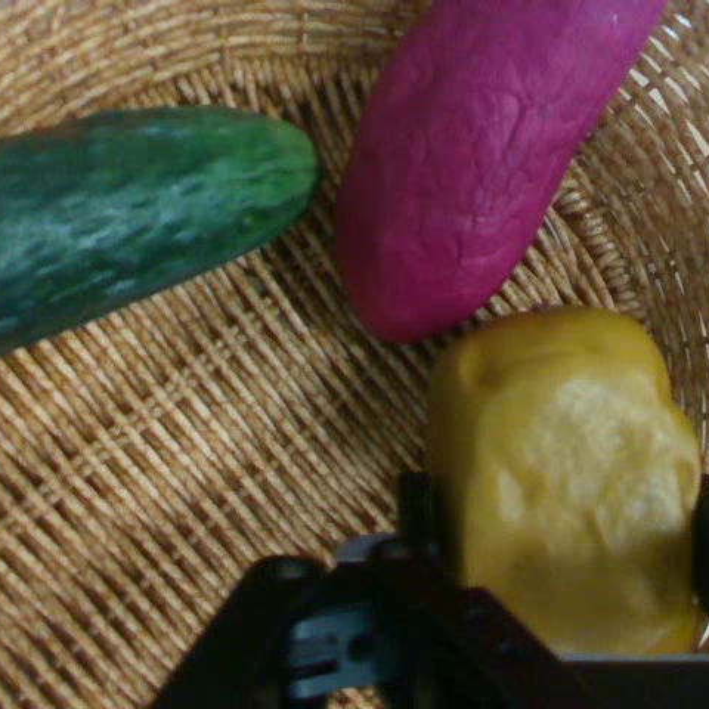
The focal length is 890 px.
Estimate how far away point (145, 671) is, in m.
0.209
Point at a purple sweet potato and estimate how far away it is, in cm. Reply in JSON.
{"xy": [482, 146], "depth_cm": 17.8}
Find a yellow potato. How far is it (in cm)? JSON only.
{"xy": [570, 445], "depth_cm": 16.5}
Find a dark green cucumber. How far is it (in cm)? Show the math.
Pixel: (99, 223)
Endpoints: (62, 124), (138, 298)
Apparent size = sqrt((138 - 62)^2 + (298 - 124)^2) = 190 px
Real size: about 3.7 cm
Depth = focal length * real size / apparent size = 890 * 3.7 / 190 = 17.3 cm
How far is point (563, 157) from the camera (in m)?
0.187
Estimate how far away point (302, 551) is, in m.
0.217
